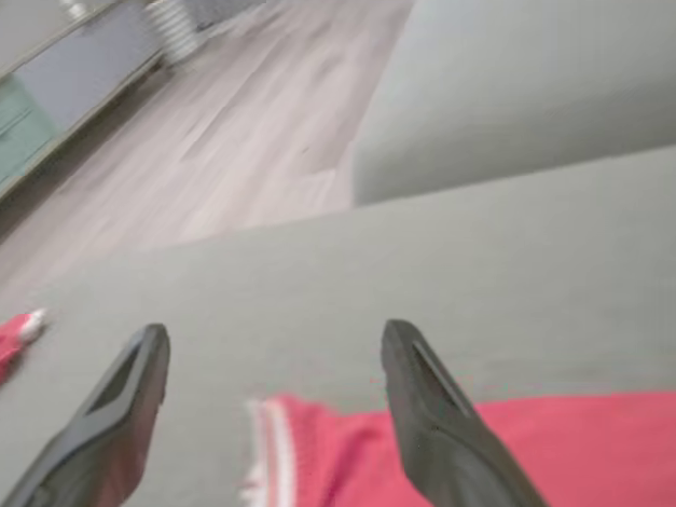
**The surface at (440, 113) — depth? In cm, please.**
approx. 60.7 cm

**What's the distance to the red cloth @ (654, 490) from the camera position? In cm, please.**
approx. 16.3 cm

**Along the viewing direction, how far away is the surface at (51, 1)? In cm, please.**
approx. 279.5 cm

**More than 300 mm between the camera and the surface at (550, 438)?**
nope

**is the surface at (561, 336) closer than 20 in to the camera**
yep

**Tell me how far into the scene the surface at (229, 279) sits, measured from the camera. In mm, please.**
approx. 424 mm

